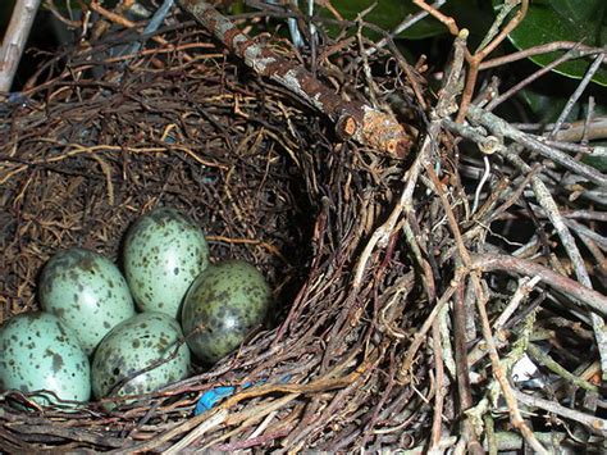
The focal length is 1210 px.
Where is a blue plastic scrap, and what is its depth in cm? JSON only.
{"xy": [223, 394], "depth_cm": 34.2}
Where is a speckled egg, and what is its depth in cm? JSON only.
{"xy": [163, 259], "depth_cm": 44.0}
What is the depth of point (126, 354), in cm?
40.1
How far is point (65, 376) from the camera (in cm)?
39.7
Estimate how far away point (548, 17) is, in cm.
38.7
